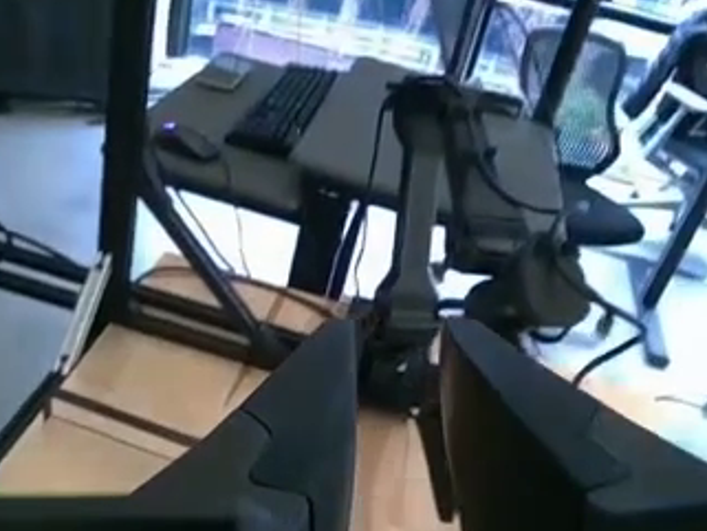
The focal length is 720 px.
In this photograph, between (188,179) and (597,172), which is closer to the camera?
(188,179)

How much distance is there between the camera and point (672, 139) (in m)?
3.417

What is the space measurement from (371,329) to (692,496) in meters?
0.856

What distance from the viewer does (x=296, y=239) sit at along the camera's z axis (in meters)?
1.274

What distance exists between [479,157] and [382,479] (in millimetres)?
388

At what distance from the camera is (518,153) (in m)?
1.363

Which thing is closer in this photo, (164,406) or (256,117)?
(164,406)

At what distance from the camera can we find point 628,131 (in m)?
3.537

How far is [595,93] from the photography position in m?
3.079

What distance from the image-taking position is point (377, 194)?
3.786ft

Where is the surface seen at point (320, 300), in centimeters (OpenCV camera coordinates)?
(-5.1, 5.2, 109.1)

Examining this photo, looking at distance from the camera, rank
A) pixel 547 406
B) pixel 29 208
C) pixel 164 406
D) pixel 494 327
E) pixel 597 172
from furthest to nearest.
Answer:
pixel 597 172
pixel 29 208
pixel 164 406
pixel 494 327
pixel 547 406

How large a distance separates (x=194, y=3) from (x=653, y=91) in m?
2.502

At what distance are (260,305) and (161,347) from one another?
6.57 inches

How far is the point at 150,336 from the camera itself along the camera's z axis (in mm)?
951

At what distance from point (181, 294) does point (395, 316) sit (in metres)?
0.331

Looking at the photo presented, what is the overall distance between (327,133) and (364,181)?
6.59 inches

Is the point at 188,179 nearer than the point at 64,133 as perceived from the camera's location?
Yes

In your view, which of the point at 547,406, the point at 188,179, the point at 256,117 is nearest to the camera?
the point at 547,406

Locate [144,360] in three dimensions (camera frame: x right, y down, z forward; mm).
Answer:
(-266, 119, 909)

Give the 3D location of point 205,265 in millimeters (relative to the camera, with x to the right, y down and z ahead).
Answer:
(-185, -1, 897)

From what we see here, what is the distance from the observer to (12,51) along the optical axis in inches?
121.46

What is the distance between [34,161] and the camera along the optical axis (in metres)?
2.951
